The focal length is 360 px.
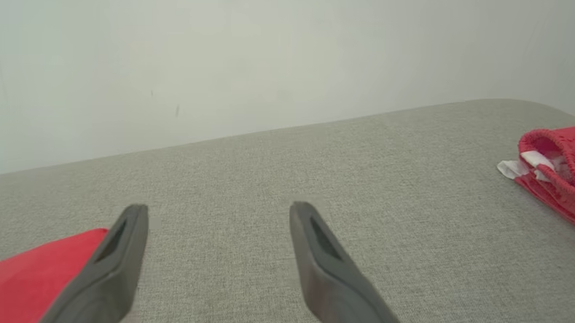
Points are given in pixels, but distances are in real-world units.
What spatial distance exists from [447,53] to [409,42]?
66mm

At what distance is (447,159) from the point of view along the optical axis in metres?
0.345

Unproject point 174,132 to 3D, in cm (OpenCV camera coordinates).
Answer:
(-20.3, -5.3, 63.4)

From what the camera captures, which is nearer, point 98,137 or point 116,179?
point 116,179

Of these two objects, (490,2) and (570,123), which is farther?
(490,2)

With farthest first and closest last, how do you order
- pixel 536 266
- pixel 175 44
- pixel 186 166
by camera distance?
1. pixel 175 44
2. pixel 186 166
3. pixel 536 266

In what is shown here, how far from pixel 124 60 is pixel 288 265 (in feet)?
1.623

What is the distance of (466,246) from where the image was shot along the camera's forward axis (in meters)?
0.241

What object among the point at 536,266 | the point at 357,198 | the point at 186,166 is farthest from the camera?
the point at 186,166

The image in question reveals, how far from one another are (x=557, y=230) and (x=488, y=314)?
0.311 feet

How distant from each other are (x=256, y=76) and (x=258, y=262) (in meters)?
0.432

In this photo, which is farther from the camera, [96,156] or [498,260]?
[96,156]

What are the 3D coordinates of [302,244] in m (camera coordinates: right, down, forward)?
(0.004, 0.022, 0.096)

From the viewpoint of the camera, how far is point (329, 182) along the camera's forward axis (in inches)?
12.69

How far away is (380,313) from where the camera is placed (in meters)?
0.072

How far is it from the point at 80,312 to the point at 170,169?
324mm

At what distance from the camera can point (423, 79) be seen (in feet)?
2.120

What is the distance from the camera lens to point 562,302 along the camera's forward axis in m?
0.202

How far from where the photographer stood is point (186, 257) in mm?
243

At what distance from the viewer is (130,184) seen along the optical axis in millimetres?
353

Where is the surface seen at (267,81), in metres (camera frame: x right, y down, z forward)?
(-0.034, -0.132, 0.619)

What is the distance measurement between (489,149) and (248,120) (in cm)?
38.4

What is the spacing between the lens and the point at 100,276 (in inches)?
2.89
